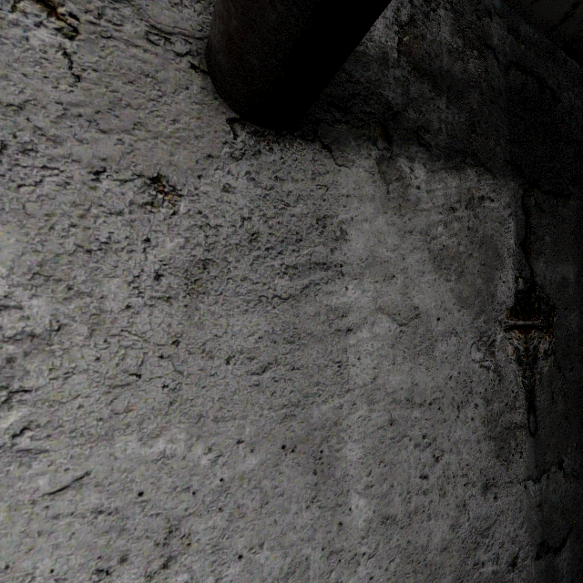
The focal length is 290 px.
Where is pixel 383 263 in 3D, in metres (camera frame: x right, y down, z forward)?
(0.56, -0.17, 1.80)

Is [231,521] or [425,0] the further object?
[425,0]

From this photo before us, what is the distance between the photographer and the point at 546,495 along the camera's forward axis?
232 cm

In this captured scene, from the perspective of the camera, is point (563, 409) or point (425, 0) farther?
point (563, 409)

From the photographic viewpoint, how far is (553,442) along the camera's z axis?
244 cm

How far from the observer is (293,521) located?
54.8 inches

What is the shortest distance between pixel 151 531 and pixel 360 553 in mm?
1084

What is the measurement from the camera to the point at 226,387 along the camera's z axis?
51.7 inches

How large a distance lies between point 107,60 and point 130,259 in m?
0.85

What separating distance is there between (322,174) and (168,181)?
0.82 meters

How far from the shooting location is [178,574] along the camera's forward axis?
116cm

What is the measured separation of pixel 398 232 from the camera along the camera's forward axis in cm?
188

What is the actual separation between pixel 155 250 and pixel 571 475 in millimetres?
3705

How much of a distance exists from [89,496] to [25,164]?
1.24 m

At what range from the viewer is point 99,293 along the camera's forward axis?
114cm

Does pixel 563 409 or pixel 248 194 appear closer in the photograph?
pixel 248 194

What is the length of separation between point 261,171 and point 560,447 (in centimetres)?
328

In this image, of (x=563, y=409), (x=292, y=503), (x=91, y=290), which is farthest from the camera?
(x=563, y=409)

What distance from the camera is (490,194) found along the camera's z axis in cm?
238

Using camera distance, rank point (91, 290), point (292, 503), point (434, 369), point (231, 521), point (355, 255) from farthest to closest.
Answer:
point (434, 369), point (355, 255), point (292, 503), point (231, 521), point (91, 290)

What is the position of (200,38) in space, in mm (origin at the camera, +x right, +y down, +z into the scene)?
(-441, -1229, 1417)

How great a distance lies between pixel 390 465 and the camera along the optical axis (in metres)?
1.67

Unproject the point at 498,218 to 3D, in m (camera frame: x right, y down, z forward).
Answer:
(1.71, -0.60, 2.40)
